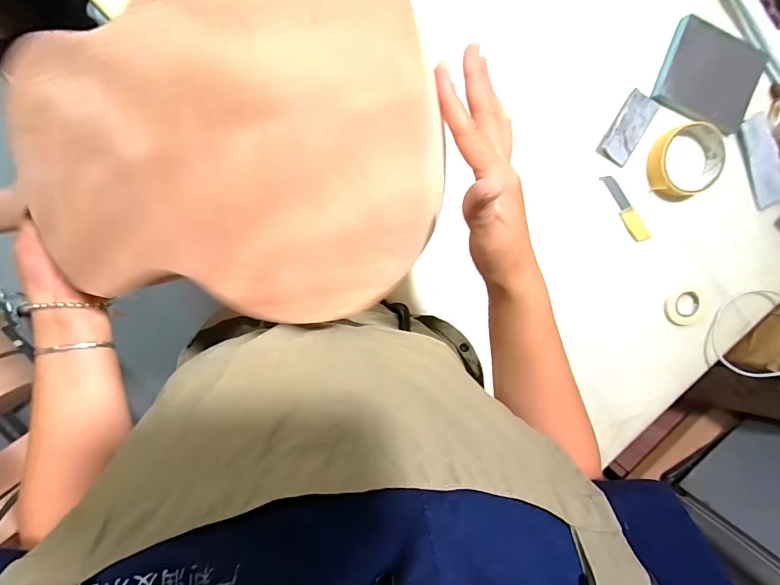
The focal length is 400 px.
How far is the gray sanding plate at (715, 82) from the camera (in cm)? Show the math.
Opposite edges: (665, 55), (753, 94)
True span across the view ≈ 11.5 cm
Span in pixels = √((753 - 665)² + (94 - 55)²) = 96 px
Distance = focal length × true span / span in pixels = 400 × 11.5 / 96 = 47.9 cm
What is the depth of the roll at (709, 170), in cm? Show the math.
Opposite edges: (646, 161), (725, 161)
True span across the view ≈ 9.6 cm
Span in pixels = 725 - 646 = 79 px
Distance = focal length × true span / span in pixels = 400 × 9.6 / 79 = 48.6 cm
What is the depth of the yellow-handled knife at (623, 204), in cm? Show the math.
Opposite edges: (602, 176), (645, 241)
True span across the view ≈ 9.8 cm
Span in pixels = √((645 - 602)² + (241 - 176)²) = 78 px
Distance = focal length × true span / span in pixels = 400 × 9.8 / 78 = 50.3 cm
